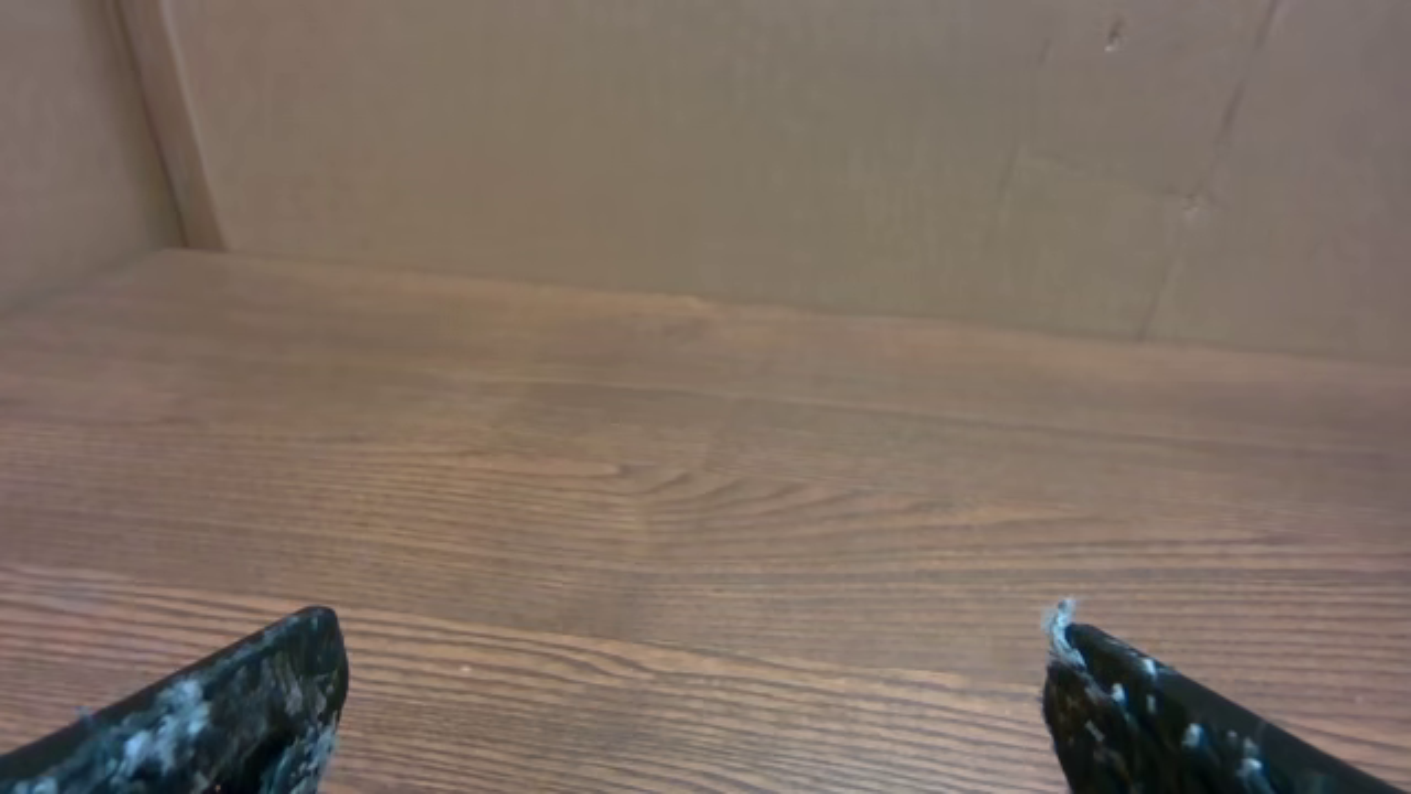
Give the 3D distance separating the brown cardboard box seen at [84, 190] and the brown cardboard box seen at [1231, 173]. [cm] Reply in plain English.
Close to 91.3 centimetres.

